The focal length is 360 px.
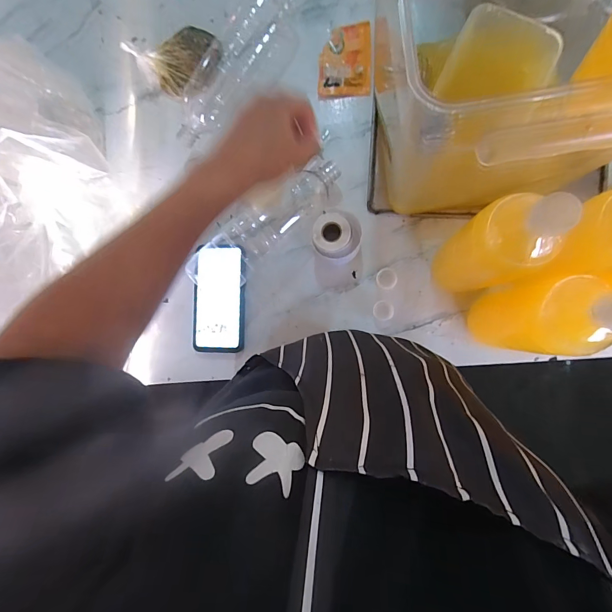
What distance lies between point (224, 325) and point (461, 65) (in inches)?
19.68

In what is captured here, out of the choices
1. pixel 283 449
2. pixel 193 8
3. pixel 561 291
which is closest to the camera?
pixel 283 449

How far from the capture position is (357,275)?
546mm

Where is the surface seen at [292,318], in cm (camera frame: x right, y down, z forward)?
(-2.1, 1.9, 55.6)

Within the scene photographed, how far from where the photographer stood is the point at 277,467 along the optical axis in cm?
16.0

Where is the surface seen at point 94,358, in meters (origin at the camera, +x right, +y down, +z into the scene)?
(-0.160, 0.039, 0.269)

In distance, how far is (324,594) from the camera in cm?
12.8

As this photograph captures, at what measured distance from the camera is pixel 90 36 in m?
0.622

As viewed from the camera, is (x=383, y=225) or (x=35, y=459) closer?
(x=35, y=459)

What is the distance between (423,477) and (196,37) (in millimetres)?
657

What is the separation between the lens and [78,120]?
56.9 cm

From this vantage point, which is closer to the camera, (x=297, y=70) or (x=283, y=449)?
(x=283, y=449)

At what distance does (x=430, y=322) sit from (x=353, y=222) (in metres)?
0.185

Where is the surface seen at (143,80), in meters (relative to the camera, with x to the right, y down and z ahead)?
(-0.264, -0.365, 0.578)

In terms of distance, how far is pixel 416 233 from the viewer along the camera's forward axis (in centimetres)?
53.8

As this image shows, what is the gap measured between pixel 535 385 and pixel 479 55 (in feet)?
3.259

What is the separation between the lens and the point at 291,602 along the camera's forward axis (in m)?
0.124

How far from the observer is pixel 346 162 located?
554 millimetres

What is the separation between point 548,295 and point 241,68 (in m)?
0.534

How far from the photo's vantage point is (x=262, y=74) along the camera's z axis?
0.562 meters

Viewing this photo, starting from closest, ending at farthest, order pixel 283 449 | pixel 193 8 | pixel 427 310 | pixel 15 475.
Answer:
1. pixel 283 449
2. pixel 15 475
3. pixel 427 310
4. pixel 193 8

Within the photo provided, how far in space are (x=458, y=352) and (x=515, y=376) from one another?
0.753m

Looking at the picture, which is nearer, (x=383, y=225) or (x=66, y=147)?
(x=66, y=147)
